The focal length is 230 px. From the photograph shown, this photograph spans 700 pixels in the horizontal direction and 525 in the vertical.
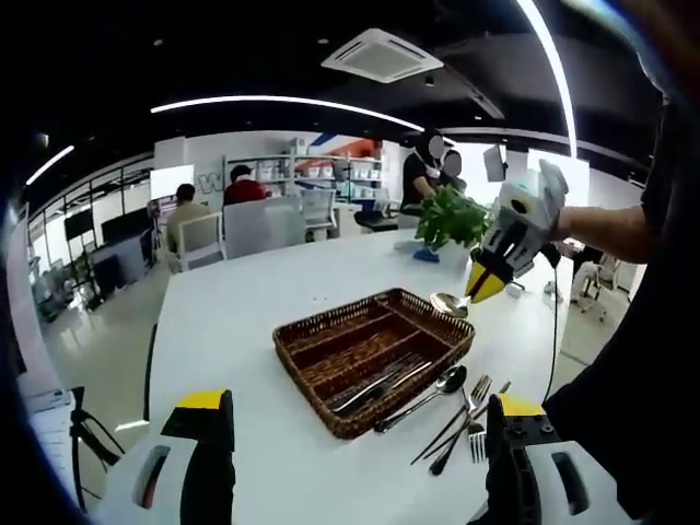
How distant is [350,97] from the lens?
302.8 cm

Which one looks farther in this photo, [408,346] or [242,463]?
[408,346]

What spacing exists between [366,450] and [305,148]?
5106 mm

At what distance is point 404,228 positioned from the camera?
1.774 metres

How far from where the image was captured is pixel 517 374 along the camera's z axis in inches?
14.49

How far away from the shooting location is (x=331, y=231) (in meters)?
3.142

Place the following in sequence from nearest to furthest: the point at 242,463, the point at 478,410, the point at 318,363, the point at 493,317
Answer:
the point at 242,463
the point at 478,410
the point at 318,363
the point at 493,317

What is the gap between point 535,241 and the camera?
8.54 inches

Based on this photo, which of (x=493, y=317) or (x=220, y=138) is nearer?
(x=493, y=317)

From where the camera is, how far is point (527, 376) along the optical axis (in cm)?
35.8

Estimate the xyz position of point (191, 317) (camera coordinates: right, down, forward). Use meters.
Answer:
(-0.475, 0.097, 0.508)

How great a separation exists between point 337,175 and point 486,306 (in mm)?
3890

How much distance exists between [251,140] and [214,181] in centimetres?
108.7

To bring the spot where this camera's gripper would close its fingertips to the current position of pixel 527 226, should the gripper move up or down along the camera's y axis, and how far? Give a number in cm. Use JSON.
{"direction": "up", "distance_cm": 11.6}

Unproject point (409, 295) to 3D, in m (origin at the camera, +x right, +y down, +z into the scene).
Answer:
(0.121, 0.034, 0.585)

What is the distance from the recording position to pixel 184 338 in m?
0.424

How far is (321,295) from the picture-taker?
2.164 feet

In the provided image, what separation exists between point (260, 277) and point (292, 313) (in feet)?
0.958

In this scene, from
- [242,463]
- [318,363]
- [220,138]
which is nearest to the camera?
[242,463]

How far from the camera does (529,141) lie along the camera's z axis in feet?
10.502

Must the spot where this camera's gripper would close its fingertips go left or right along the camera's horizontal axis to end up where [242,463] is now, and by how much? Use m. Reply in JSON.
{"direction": "left", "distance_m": 0.160}

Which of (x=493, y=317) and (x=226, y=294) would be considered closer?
(x=493, y=317)

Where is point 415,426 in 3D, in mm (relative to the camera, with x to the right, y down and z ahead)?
(79, 216, 293)

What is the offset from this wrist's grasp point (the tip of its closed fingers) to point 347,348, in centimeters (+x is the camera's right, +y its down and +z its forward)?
(-2.8, 8.0, 32.2)

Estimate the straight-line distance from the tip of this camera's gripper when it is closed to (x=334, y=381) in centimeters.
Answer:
23.8

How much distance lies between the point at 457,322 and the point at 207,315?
0.640 metres

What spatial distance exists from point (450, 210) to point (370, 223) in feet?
4.301
